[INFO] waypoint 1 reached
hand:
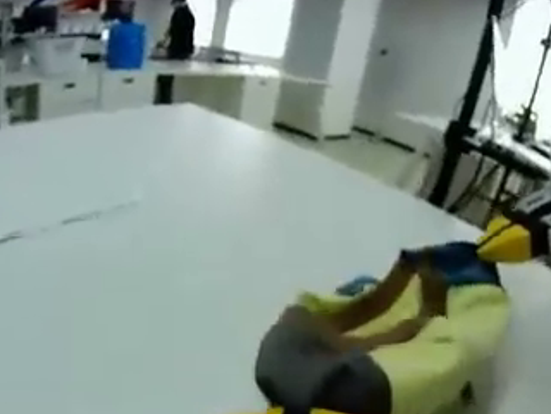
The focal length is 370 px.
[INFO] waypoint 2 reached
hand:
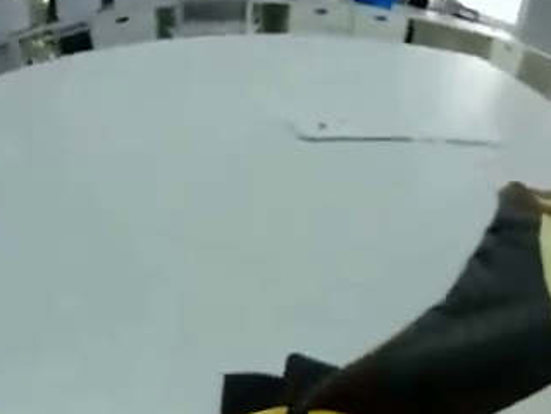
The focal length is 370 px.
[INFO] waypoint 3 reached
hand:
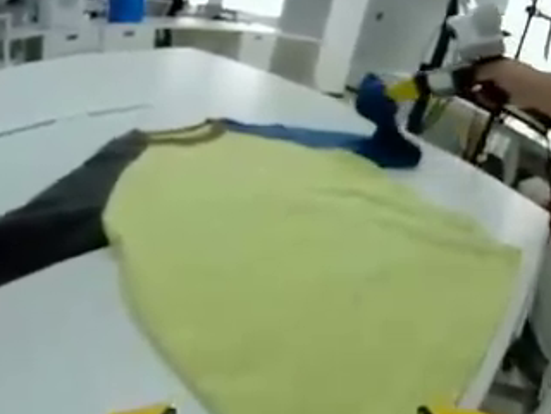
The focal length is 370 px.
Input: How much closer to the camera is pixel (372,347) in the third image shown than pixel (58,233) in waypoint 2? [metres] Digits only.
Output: 0.036
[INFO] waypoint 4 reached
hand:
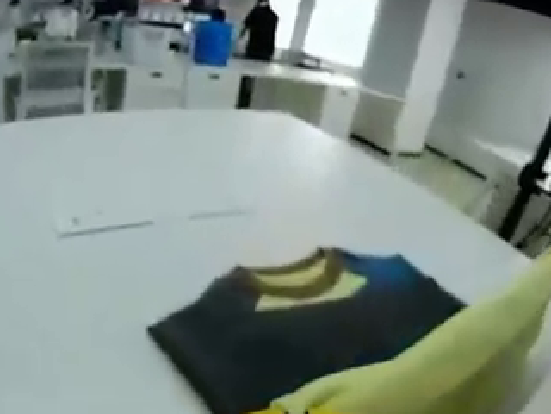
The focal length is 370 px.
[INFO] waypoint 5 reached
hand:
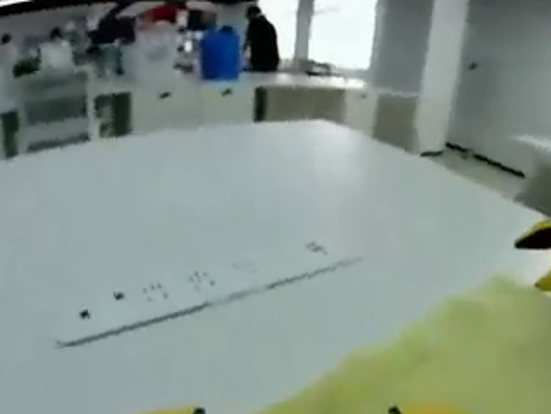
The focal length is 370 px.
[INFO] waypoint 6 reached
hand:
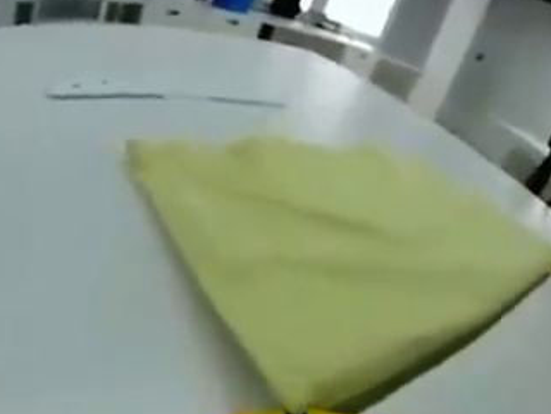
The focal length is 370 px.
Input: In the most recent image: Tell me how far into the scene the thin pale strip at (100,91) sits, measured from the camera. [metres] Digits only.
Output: 0.339
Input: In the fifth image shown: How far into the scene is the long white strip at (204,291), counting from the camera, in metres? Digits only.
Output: 0.287
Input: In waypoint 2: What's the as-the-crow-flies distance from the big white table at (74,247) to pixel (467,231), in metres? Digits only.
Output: 0.293
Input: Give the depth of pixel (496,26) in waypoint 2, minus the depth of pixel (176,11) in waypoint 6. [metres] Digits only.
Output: 1.910
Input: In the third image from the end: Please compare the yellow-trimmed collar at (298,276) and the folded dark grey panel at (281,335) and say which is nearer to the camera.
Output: folded dark grey panel
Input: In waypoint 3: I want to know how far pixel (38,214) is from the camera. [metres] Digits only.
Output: 0.234
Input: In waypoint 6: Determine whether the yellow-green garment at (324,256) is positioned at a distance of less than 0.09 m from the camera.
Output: Nope.
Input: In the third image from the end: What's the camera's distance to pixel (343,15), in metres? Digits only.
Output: 5.106
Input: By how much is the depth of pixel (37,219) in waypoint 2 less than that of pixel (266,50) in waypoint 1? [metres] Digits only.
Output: 4.791
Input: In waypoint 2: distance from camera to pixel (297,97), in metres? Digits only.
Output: 0.464
